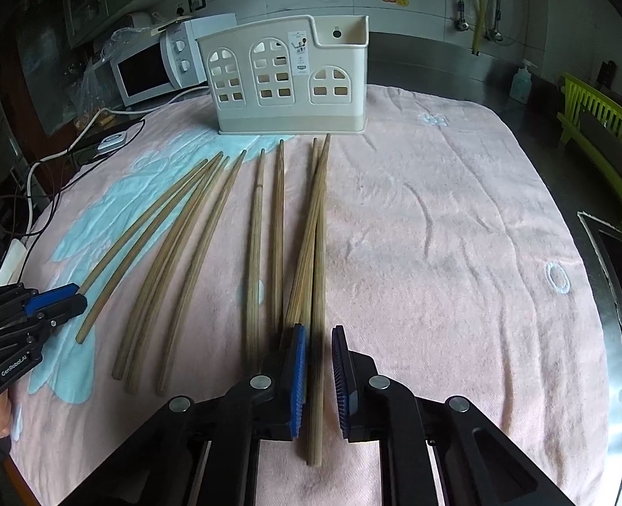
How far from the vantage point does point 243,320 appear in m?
0.144

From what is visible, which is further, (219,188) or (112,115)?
(112,115)

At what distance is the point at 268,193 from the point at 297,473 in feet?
0.653

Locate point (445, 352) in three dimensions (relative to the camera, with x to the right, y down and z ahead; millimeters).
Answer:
(72, 52, 119)

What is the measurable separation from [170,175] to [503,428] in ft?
1.191

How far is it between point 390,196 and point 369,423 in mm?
174

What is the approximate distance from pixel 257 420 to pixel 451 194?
0.704 feet

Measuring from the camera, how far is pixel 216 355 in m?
0.131

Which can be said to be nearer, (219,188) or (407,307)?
(407,307)

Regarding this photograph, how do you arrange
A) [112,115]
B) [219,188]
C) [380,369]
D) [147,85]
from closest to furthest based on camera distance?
[380,369], [219,188], [147,85], [112,115]

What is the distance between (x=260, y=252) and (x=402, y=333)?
0.104 m

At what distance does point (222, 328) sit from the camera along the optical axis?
14.1 centimetres

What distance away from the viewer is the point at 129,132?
17.27 inches

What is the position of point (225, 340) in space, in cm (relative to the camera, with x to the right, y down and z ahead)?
(-4.8, 4.9, 13.6)

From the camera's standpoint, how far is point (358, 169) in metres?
0.227

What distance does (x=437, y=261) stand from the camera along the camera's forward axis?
0.156 m

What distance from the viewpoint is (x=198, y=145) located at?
30.7 centimetres

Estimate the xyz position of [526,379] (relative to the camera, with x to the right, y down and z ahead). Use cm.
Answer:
(12.4, 7.0, 9.9)

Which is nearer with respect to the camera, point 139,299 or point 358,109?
point 139,299

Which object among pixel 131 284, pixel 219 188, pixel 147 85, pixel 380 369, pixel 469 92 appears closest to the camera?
pixel 380 369

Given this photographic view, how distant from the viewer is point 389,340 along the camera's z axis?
0.128m

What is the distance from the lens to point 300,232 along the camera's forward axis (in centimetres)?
18.2

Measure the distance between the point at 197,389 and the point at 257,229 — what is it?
4.41 inches
